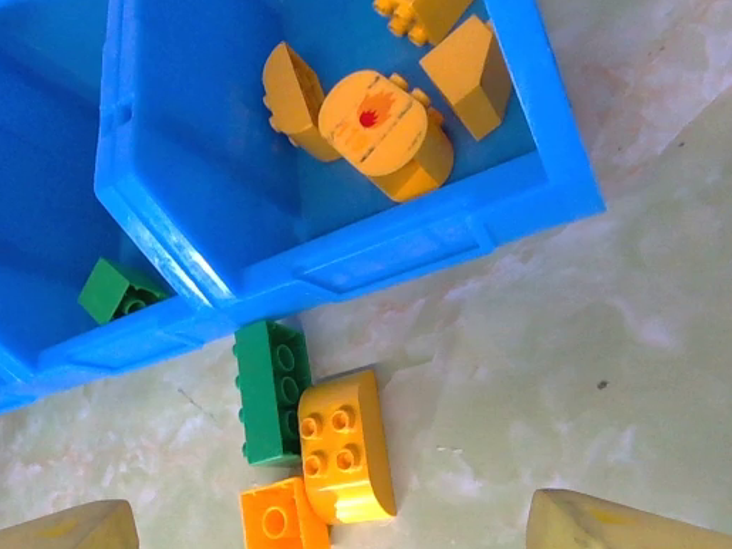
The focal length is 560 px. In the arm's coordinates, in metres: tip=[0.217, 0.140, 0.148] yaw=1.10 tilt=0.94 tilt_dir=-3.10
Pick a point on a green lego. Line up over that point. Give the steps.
Green lego: at (272, 390)
Where the gripper would land: (547, 508)
Error right in the picture ≈ -0.100 m
Error up in the picture ≈ 0.053 m
Picture right, in the arm's axes = (cos(yaw), sin(yaw)) = (cos(1.10), sin(1.10)) = (0.454, 0.891)
Picture up, in the arm's axes = (-sin(yaw), cos(yaw)) = (-0.891, 0.454)
Move = error right × picture right + error up × picture up = -0.100 × (0.454, 0.891) + 0.053 × (-0.891, 0.454) = (-0.093, -0.065) m
New position = tip + move = (0.217, 0.140) + (-0.093, -0.065) = (0.124, 0.075) m
Distance to move = √((-0.093)² + (-0.065)²) = 0.113 m
Lined up already (within 0.02 m)? 0.113 ≥ 0.02, so no
